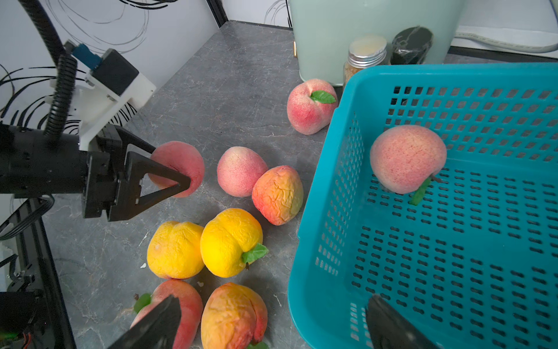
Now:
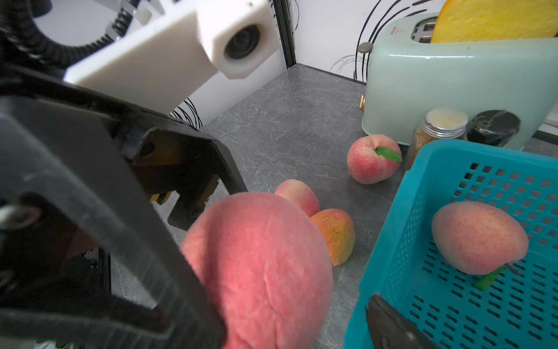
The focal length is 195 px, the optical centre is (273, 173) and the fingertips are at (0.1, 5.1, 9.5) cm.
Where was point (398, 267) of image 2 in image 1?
[337, 205]
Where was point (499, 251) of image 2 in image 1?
[423, 165]
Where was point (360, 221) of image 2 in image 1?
[309, 172]
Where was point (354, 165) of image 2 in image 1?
[293, 116]
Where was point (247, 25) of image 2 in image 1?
out of view
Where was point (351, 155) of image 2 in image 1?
[289, 107]
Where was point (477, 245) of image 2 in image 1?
[405, 165]
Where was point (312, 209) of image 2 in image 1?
[257, 172]
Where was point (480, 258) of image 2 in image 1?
[409, 177]
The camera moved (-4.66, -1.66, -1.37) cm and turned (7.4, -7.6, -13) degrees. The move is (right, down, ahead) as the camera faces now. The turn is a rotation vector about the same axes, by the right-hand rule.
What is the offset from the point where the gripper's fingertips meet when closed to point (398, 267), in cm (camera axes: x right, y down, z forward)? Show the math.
In image 1: (337, 205)
Lens distortion: small
Without the rotation = (337, 205) rotated by (-7.4, 7.6, 13) degrees = (357, 252)
Disparity in x = 357 - 398 = -41 px
Pixels from centre = 357 - 273 = 84 px
Depth = (focal length * move right - pixels from centre * move ahead) / disparity = (195 * (-4.66) - 84 * (-1.37)) / (-41) = (-908.7 - (-115.08)) / (-41) = -793.62 / (-41) = 19.4 cm
Right of the camera: about 12.5 cm
Down from the camera: about 8.7 cm
Offset = (right, down, depth) - fingertips = (12.5, 8.7, 19.4) - (0.1, 5.1, 9.5) = (12.4, 3.6, 9.9) cm
Is that point where the fingertips would close? no
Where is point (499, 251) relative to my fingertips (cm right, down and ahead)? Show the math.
In image 1: (423, 165)
Lens distortion: small
Without the rotation = (423, 165) rotated by (-7.4, 7.6, 13) degrees = (466, 233)
Disparity in x = 466 - 499 = -33 px
Pixels from centre = 466 - 273 = 193 px
Depth = (focal length * move right - pixels from centre * move ahead) / disparity = (195 * (-4.66) - 193 * (-1.37)) / (-33) = (-908.7 - (-264.41)) / (-33) = -644.29 / (-33) = 19.5 cm
Right of the camera: about 22.7 cm
Down from the camera: about 7.3 cm
Offset = (right, down, depth) - fingertips = (22.7, 7.3, 19.5) - (0.1, 5.1, 9.5) = (22.6, 2.2, 10.0) cm
Is that point where the fingertips would close? no
